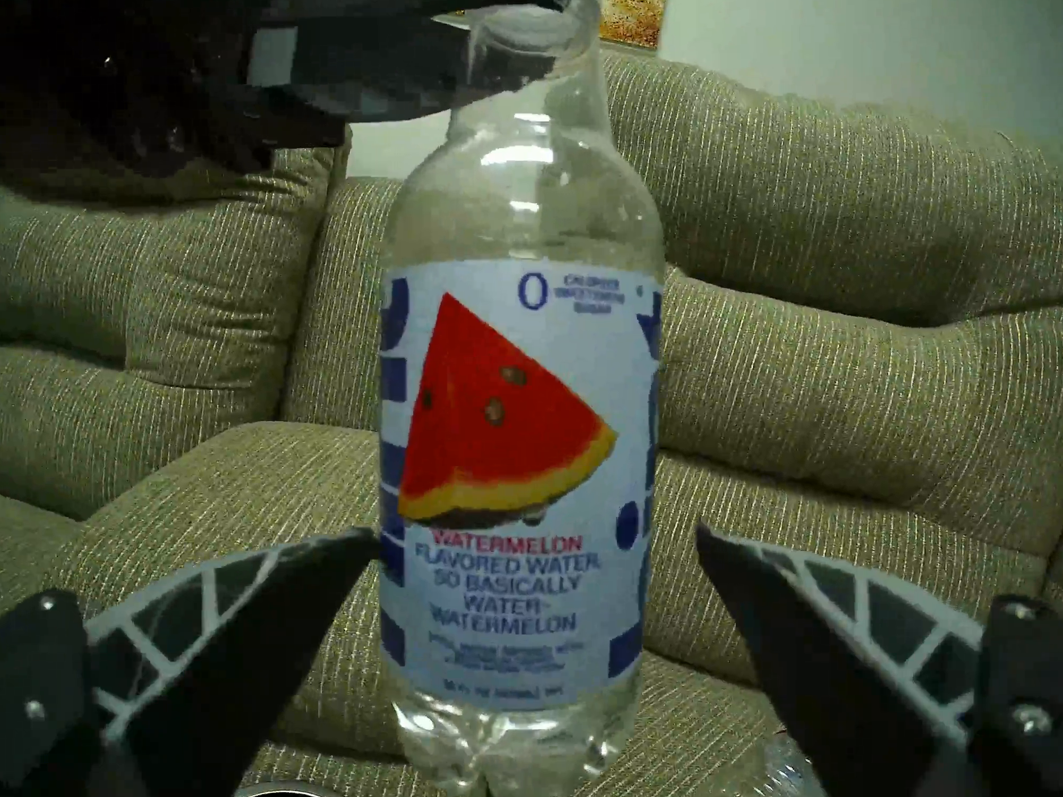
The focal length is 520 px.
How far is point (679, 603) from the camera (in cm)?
51.2
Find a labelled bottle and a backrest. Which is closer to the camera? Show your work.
Labelled bottle: pixel (523, 240), depth ≈ 8.8 cm
Backrest: pixel (95, 339), depth ≈ 56.3 cm
Depths: 8.8 < 56.3
Closer: labelled bottle
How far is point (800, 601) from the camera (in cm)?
7.9
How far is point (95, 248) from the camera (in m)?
0.548
